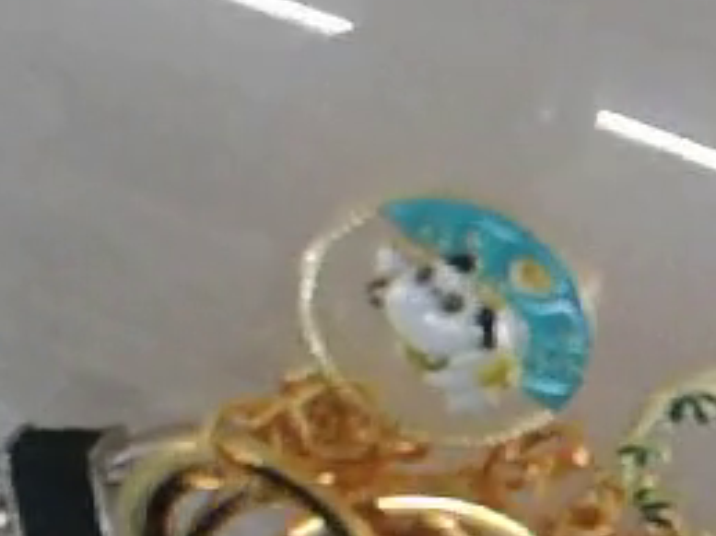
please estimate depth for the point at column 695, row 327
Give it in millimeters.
137 mm
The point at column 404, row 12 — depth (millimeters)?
135 mm
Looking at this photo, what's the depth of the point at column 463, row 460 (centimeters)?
12.5 cm
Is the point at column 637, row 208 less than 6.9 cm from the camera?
no
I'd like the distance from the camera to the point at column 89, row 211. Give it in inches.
5.9 in
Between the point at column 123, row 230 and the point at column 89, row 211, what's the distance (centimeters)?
0.4 cm
